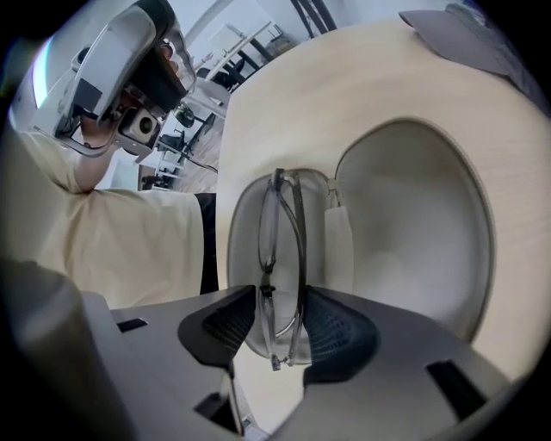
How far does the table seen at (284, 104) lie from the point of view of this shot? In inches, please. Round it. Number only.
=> 6
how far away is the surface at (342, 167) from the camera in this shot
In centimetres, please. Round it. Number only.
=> 11
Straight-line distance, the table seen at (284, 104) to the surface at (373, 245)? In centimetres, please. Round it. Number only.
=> 22
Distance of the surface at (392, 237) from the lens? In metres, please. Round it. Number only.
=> 0.08
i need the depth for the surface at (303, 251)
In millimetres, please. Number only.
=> 126
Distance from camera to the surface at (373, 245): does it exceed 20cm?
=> Nope.
